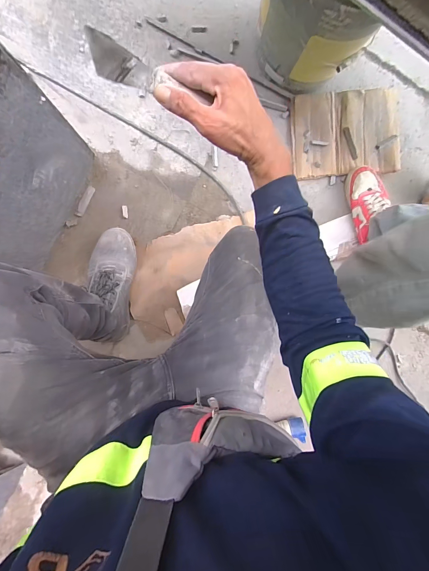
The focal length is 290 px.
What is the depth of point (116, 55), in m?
0.294
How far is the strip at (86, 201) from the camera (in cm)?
74.5
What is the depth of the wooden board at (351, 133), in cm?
79.7
